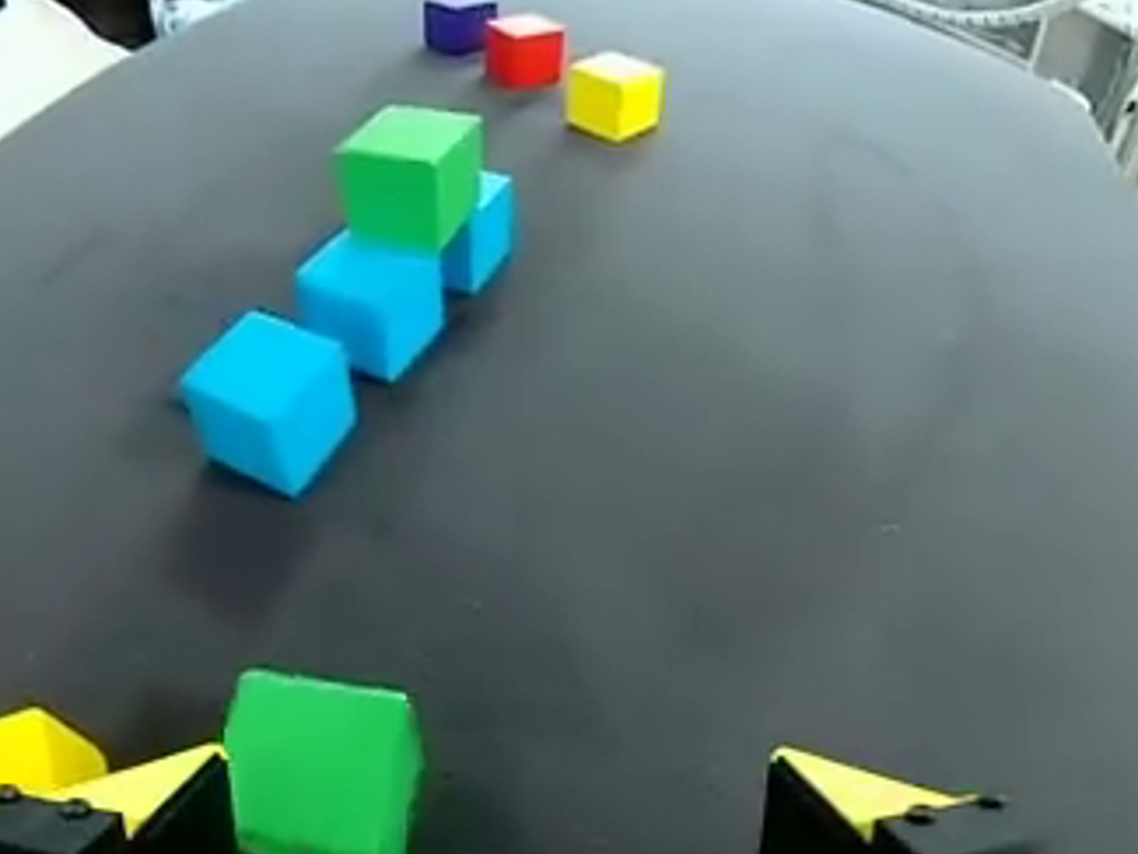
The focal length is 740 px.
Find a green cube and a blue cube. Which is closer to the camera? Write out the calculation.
Green cube: pixel (327, 754), depth ≈ 11.8 cm
Blue cube: pixel (264, 390), depth ≈ 16.7 cm
Comparison: 11.8 < 16.7
Closer: green cube
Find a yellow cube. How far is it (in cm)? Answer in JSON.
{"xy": [614, 99], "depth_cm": 28.3}
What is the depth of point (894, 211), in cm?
28.1
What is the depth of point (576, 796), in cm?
14.2
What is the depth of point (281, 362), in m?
0.17
